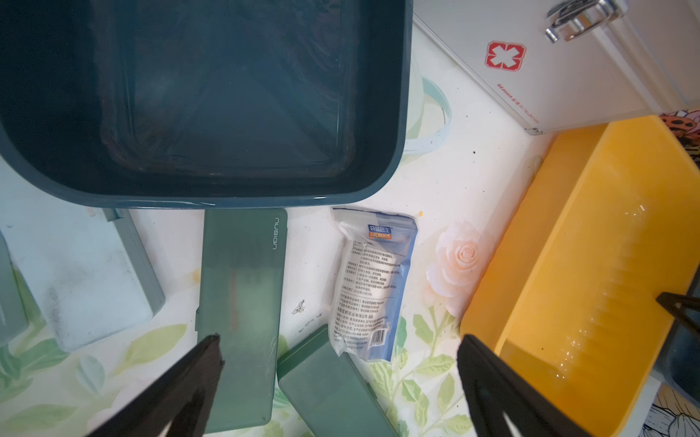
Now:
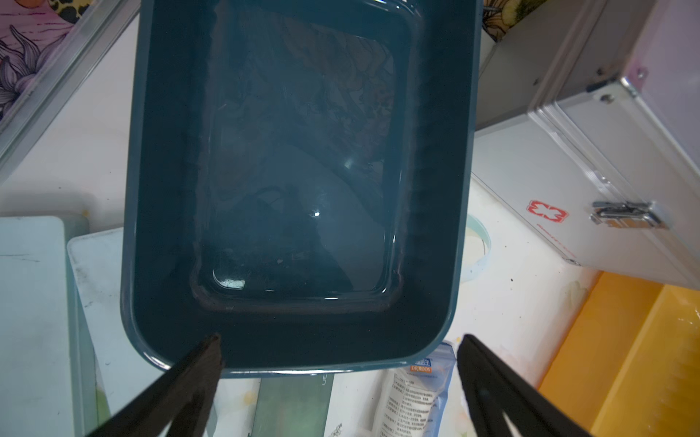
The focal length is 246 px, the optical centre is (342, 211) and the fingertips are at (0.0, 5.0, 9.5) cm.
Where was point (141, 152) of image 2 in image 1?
out of view
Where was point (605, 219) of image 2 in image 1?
[560, 29]
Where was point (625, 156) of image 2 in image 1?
out of view
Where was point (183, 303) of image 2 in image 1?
[86, 145]
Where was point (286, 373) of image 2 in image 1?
[215, 206]
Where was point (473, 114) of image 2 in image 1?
out of view
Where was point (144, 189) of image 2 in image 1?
out of view
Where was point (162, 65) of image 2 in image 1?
out of view
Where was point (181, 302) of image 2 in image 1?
[83, 142]
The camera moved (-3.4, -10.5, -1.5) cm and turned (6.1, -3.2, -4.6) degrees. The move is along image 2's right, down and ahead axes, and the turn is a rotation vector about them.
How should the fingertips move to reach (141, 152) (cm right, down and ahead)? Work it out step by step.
Same point in image 1: out of view, so can't triangulate
Depth by eye ≈ 16.0 cm
Right of the camera ≈ -13.1 cm
Down from the camera ≈ -3.6 cm
From the fingertips = (right, down, depth) − fingertips = (-13.1, -3.6, 16.0) − (0.0, 5.0, 9.5) = (-13.1, -8.6, 6.5) cm
Between the fingers? no
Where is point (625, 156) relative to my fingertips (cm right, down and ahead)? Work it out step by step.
Same point in image 1: out of view, so can't triangulate
Depth by eye ≈ 16.2 cm
Right of the camera ≈ 18.7 cm
Down from the camera ≈ -3.4 cm
From the fingertips = (right, down, depth) − fingertips = (18.7, -3.4, 16.2) − (0.0, 5.0, 9.5) = (18.7, -8.4, 6.7) cm
Between the fingers? no
